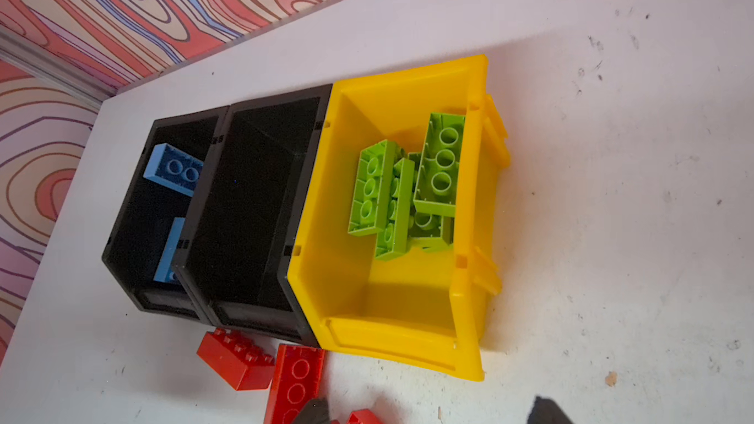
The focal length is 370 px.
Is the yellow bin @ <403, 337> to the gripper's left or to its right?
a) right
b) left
b)
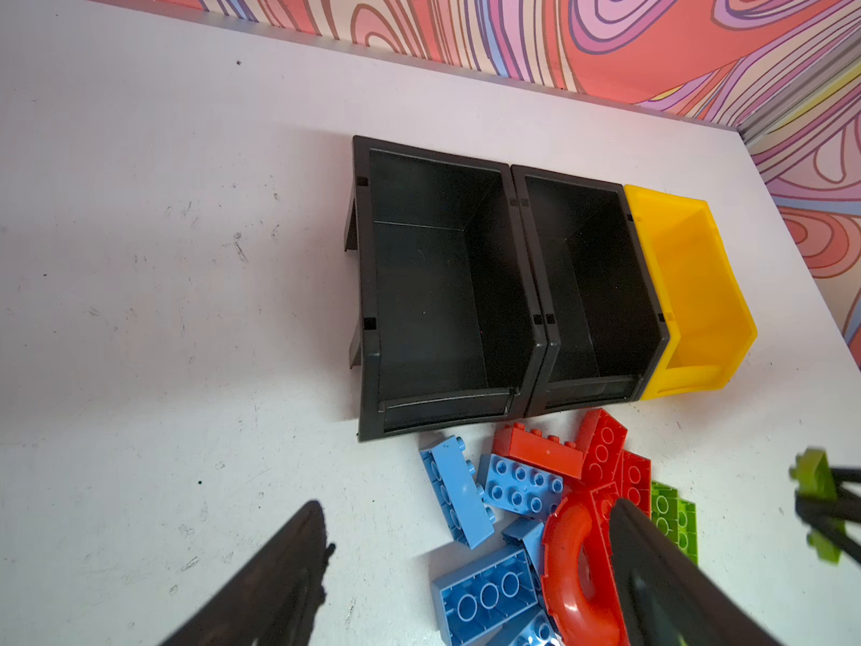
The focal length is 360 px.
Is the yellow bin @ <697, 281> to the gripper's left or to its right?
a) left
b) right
b)
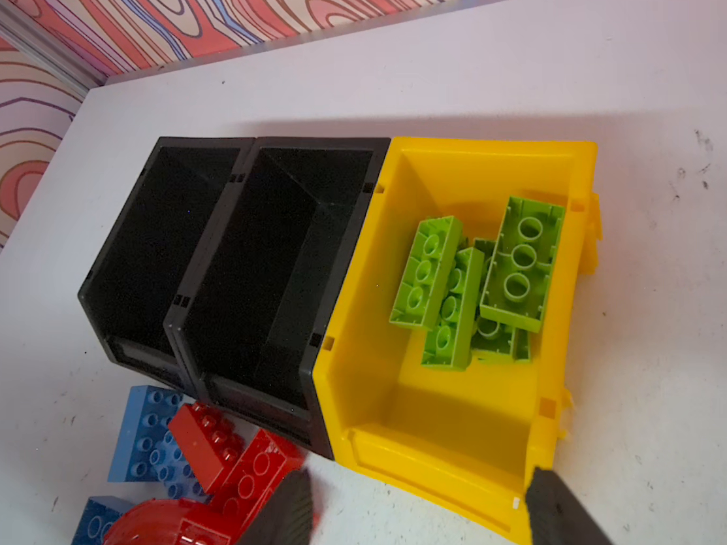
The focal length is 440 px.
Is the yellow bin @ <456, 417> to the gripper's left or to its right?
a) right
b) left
a)
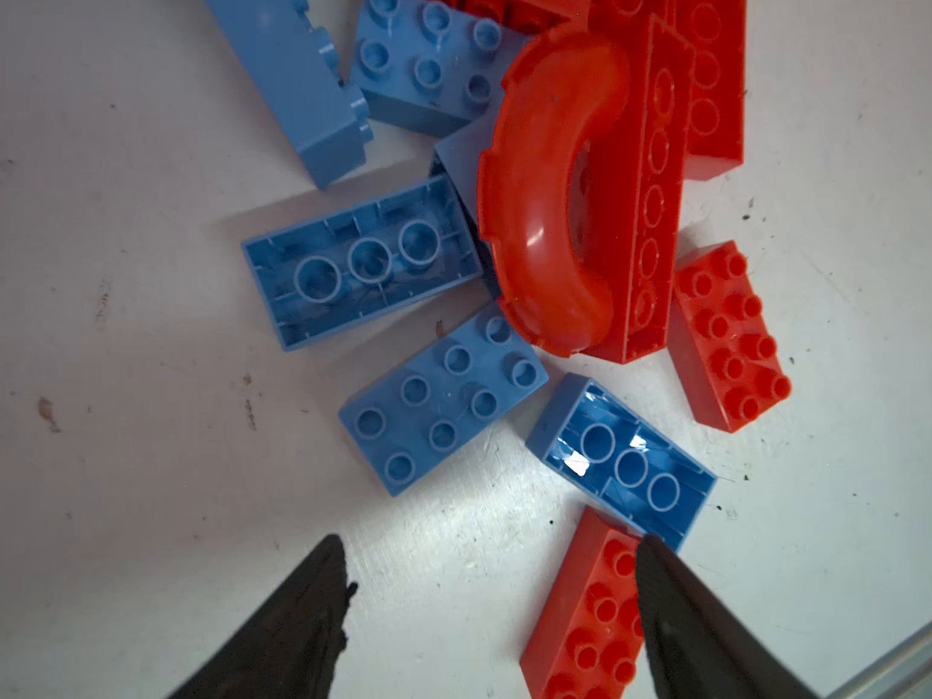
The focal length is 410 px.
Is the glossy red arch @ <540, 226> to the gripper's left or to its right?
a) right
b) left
a)
